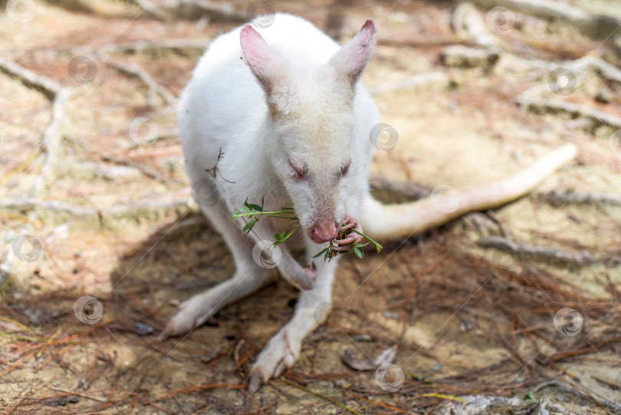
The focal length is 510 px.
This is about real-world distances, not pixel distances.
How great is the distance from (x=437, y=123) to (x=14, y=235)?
341cm

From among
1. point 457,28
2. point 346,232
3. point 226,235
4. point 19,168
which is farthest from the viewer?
point 457,28

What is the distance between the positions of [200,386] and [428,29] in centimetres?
510

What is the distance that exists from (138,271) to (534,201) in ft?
8.87

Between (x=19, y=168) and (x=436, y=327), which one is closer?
(x=436, y=327)

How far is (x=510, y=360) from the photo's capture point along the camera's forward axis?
257 cm

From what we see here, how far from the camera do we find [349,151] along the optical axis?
1.97 meters

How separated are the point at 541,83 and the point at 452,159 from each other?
5.44 feet

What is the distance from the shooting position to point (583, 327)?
8.74 feet

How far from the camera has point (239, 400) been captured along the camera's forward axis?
2348mm

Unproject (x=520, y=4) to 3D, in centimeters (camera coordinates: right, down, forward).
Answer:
(244, -235, 589)

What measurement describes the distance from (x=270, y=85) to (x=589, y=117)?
3.48 metres

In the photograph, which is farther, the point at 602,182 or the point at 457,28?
the point at 457,28

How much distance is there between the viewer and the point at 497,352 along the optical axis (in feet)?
8.68

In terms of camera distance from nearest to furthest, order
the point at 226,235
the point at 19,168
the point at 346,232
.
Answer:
1. the point at 346,232
2. the point at 226,235
3. the point at 19,168

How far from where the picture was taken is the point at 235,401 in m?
2.34

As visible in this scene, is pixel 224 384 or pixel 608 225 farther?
pixel 608 225

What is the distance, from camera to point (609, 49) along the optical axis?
5.32 meters

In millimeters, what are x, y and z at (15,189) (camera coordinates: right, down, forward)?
(-1989, -124, 3428)

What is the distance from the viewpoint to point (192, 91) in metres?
2.77

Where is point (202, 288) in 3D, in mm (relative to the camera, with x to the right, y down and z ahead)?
(-657, 496, 3100)

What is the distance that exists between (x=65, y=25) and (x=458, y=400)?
5.91m

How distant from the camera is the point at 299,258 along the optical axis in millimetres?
3260
